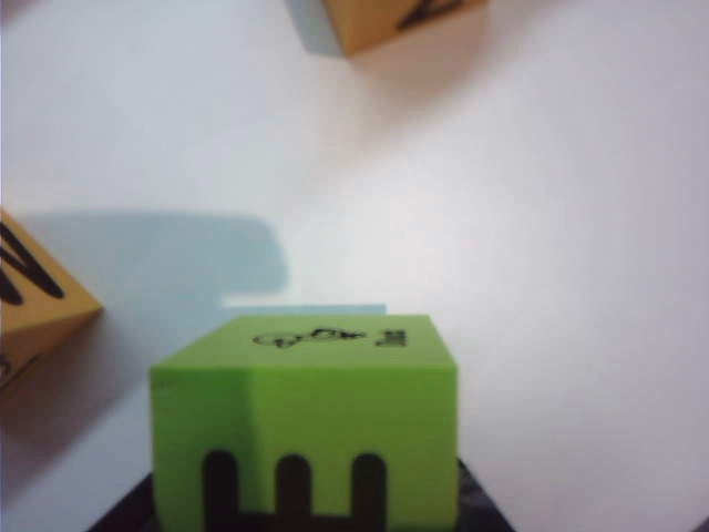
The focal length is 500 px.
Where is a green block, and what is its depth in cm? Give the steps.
Pixel: (328, 390)
Opposite edges: (153, 423), (455, 423)
Apparent size = 455 - 153 = 302 px
Real size ≈ 4.9 cm
Depth = focal length * real size / apparent size = 500 * 4.9 / 302 = 8.1 cm
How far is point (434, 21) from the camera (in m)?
0.160
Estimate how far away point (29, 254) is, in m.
0.143
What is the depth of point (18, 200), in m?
0.154
